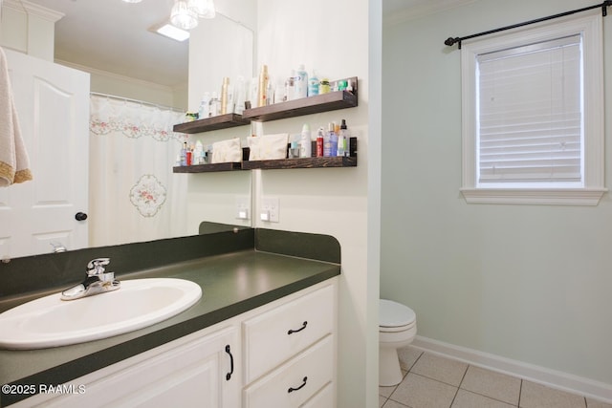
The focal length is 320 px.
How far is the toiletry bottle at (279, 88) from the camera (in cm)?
150.8
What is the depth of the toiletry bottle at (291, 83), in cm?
147.9
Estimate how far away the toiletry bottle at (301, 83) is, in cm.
145.3
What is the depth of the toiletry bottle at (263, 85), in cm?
158.8
